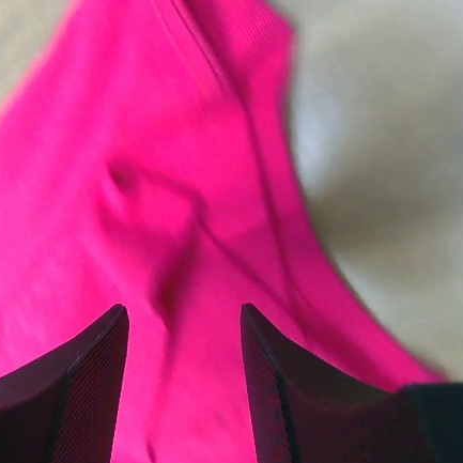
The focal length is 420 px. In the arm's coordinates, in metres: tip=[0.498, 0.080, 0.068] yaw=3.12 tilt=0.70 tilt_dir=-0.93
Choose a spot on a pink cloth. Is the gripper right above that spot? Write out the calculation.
Pink cloth: pixel (133, 181)
Where the gripper would land: (229, 274)
Gap right in the picture ≈ -0.047 m
Gap up in the picture ≈ 0.038 m
Picture right, in the arm's axes = (cos(yaw), sin(yaw)) = (cos(3.12), sin(3.12)) = (-1.000, 0.022)
Picture up, in the arm's axes = (-sin(yaw), cos(yaw)) = (-0.022, -1.000)
Move = gap right * picture right + gap up * picture up = -0.047 * (-1.000, 0.022) + 0.038 * (-0.022, -1.000) = (0.046, -0.039) m
Goal = tip + move = (0.498, 0.080) + (0.046, -0.039) = (0.544, 0.041) m
Length of the move = sqrt(0.046^2 + (-0.039)^2) = 0.060 m
Lined up (within 0.02 m)? 0.060 >= 0.02, so no
